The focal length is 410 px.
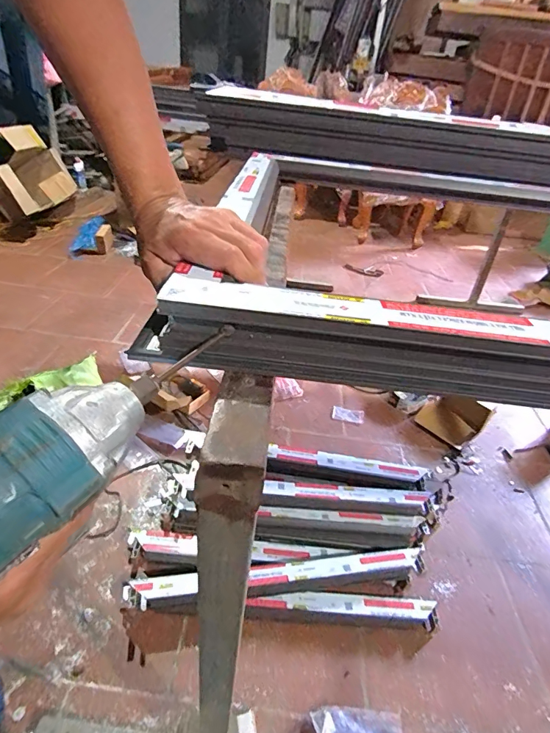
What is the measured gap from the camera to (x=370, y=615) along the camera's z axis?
0.952 m

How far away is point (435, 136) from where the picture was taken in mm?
996

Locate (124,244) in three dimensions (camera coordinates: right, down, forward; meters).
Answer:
(-0.961, -0.777, 2.637)

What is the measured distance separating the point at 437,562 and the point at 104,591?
0.845m

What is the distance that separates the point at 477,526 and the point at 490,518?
0.062m

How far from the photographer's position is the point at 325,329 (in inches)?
11.89

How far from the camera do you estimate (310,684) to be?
859mm

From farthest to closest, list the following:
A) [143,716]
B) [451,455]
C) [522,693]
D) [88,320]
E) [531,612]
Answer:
[88,320] > [451,455] > [531,612] > [522,693] > [143,716]

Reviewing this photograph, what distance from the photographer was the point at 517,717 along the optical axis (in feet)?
2.783

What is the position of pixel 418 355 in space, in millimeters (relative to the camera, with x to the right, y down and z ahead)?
(110, -9, 317)

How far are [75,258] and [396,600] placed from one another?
245.4 cm

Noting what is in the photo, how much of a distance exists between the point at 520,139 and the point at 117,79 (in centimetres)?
103.0

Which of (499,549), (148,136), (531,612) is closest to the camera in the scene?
(148,136)

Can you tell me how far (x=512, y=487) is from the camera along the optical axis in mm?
1357

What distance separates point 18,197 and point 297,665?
268.9 centimetres

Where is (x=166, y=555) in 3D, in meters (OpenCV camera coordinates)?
(-0.271, 0.473, 1.030)

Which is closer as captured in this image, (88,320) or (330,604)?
(330,604)

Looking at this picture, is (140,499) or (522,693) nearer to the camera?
(522,693)

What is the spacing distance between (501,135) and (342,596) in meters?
1.175

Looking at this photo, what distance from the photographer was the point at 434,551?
1129 millimetres

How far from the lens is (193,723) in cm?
77.8

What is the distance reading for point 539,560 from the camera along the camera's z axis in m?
1.159

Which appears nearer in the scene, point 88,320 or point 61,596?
point 61,596
